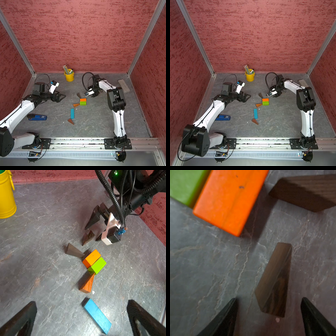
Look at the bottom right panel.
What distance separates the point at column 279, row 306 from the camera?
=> That's 0.080 metres.
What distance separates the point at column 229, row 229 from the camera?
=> That's 0.065 metres.
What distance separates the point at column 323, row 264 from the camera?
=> That's 0.119 metres.
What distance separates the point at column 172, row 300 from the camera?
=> That's 0.095 metres.
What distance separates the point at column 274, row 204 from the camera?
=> That's 0.096 metres.
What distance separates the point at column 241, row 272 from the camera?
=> That's 0.101 metres.
